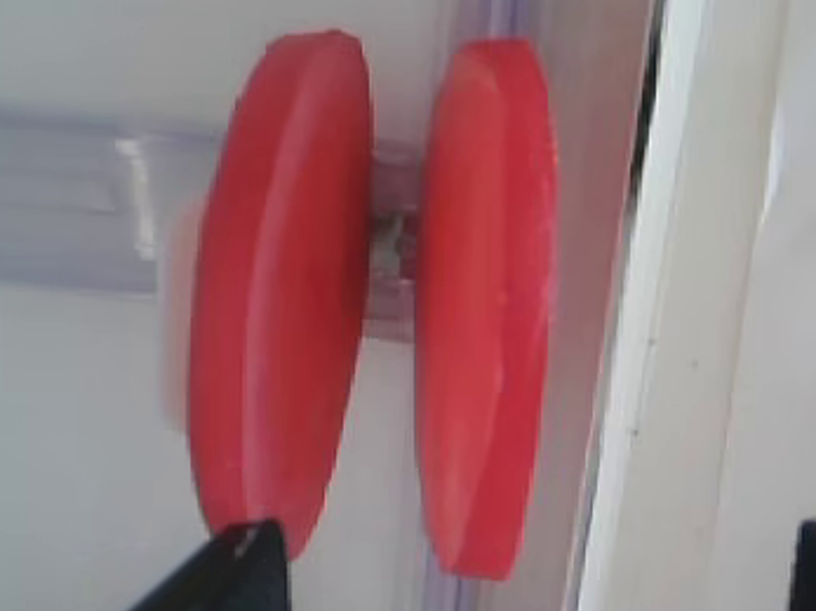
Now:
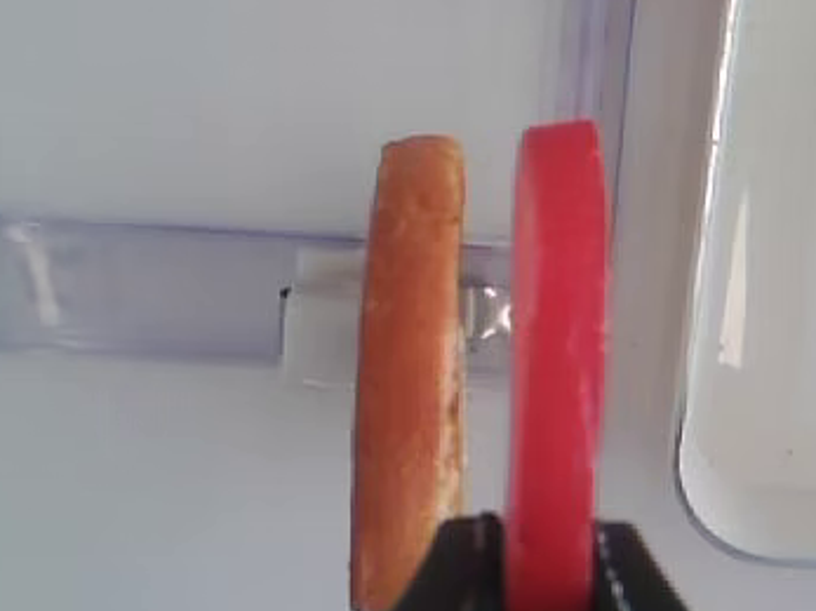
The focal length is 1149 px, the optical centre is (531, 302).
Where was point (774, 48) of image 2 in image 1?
[651, 539]
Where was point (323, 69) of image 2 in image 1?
[151, 529]
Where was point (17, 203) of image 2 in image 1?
out of view
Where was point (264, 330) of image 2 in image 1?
out of view
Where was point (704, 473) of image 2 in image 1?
out of view
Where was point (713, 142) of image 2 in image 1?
out of view
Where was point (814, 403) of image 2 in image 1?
out of view
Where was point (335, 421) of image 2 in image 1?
out of view
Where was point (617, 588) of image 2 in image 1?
on the gripper
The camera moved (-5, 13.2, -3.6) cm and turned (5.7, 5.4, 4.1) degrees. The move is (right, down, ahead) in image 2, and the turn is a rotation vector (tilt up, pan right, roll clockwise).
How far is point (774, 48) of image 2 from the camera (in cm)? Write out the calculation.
In image 1: (651, 539)
Lens distortion: small
Without the rotation = (651, 539) rotated by (-5.7, -5.4, -4.1) degrees = (565, 654)
Shift in y = 654 - 48 = 606 px
Pixels from centre = 654 - 302 = 352 px
Depth = (focal length * move down - pixels from centre * move ahead) / shift = (1149 * 13.2 - 352 * (-3.6)) / 606 = (15166.8 - (-1267.2)) / 606 = 16434 / 606 = 27.1 cm
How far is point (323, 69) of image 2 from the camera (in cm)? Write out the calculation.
In image 1: (151, 529)
Lens distortion: small
Without the rotation = (151, 529) rotated by (-5.7, -5.4, -4.1) degrees = (37, 694)
Shift in y = 694 - 69 = 625 px
Pixels from centre = 694 - 302 = 392 px
Depth = (focal length * move down - pixels from centre * move ahead) / shift = (1149 * 13.2 - 392 * (-3.6)) / 625 = (15166.8 - (-1411.2)) / 625 = 16578 / 625 = 26.5 cm
